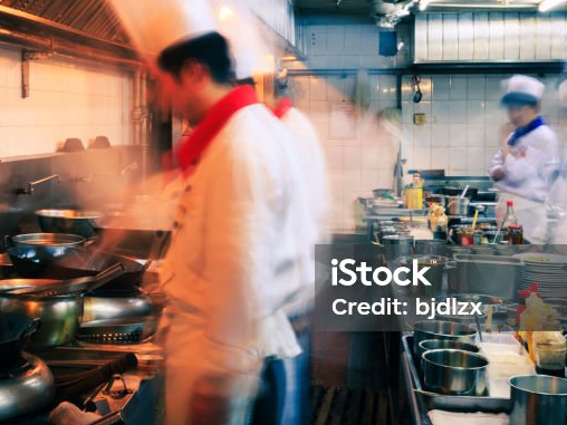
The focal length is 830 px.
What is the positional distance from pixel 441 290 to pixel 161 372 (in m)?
1.87

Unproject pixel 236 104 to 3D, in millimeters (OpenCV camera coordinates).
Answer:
(-132, -300, 2296)

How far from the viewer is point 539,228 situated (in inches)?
259

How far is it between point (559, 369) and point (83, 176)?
3.27m

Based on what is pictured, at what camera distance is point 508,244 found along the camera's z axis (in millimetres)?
4944

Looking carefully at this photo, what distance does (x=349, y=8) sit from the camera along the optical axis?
10.4 metres

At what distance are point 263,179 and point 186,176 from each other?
1.27 feet

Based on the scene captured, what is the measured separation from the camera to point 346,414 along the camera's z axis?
500 cm

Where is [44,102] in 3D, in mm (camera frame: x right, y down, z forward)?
(-1394, -642, 4732)

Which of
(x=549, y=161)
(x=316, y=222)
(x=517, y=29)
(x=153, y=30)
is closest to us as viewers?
(x=153, y=30)

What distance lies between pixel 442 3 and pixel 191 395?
9045mm

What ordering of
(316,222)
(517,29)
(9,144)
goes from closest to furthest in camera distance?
(9,144) → (316,222) → (517,29)

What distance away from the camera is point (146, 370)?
2.56m

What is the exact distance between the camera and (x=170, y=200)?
4.84 metres

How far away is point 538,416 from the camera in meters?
2.09

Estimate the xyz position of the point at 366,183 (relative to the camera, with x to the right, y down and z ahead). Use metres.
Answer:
(1.16, -0.42, 11.94)

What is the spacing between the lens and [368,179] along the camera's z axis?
11.9 m

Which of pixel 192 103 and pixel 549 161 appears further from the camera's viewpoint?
pixel 549 161

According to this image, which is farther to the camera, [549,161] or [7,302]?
[549,161]

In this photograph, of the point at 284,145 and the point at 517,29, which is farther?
the point at 517,29

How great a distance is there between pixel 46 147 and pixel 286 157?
2841 millimetres

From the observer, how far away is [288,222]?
2.39 meters

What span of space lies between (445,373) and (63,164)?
2.99 m
